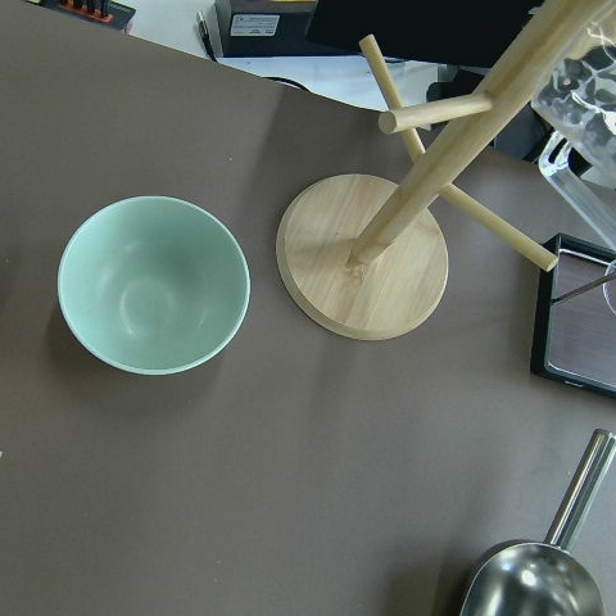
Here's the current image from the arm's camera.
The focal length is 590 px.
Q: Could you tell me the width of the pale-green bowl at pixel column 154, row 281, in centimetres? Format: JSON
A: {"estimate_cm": 13}
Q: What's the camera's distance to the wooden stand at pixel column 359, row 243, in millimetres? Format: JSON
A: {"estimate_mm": 477}
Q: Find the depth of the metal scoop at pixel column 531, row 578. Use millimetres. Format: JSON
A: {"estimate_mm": 421}
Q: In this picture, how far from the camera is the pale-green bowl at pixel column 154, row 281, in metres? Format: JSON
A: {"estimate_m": 0.47}
